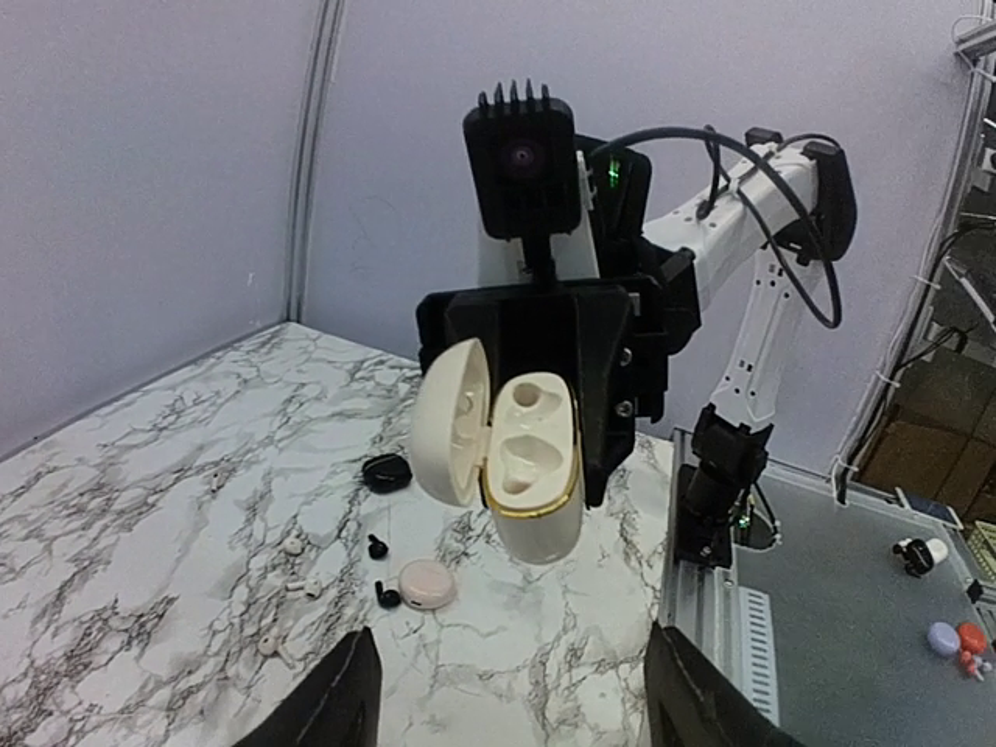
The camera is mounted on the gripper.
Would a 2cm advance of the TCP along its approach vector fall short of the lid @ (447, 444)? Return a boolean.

true

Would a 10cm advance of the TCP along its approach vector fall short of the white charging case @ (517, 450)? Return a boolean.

false

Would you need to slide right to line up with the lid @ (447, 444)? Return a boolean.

false

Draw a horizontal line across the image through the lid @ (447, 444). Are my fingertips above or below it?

below

